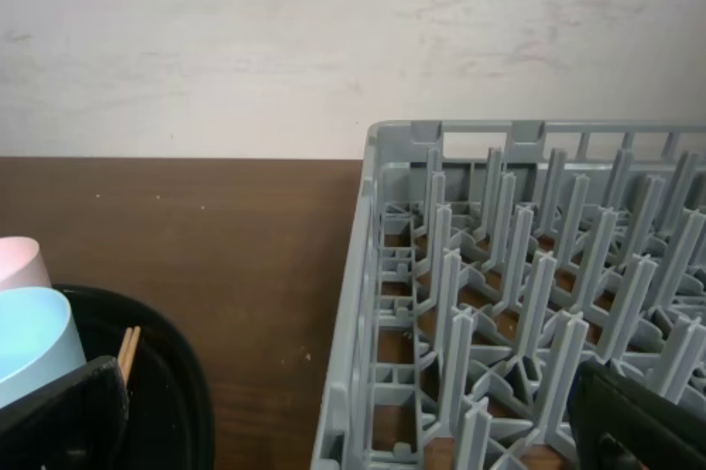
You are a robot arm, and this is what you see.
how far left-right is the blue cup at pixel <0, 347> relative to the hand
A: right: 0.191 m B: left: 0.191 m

B

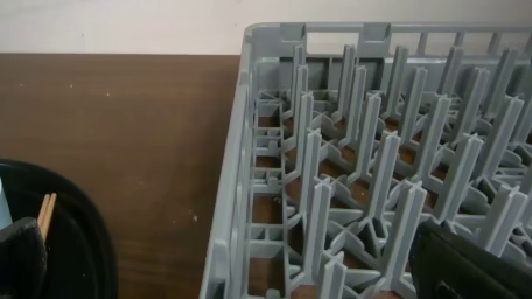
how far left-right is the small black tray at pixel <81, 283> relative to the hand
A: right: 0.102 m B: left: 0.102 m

B

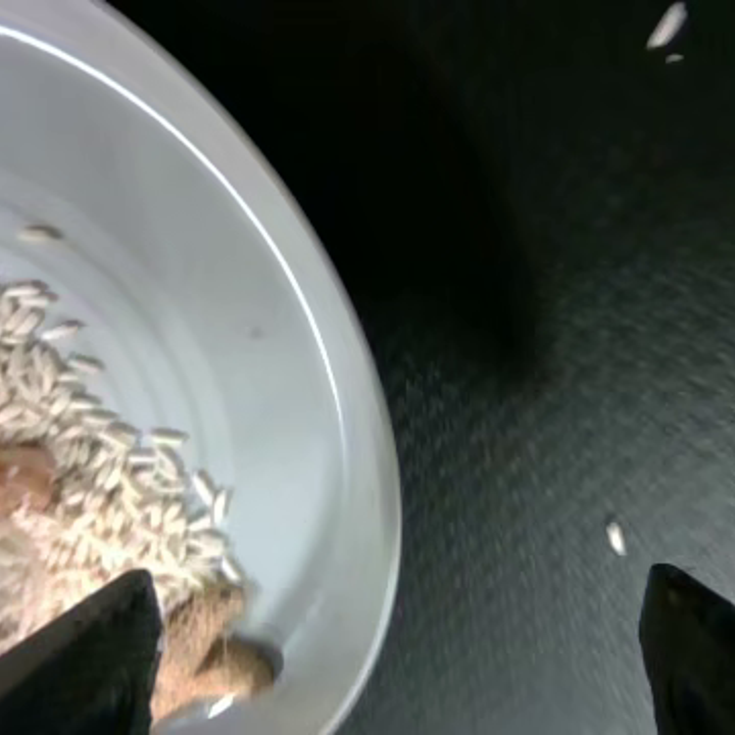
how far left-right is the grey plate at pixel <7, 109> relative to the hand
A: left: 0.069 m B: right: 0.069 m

A

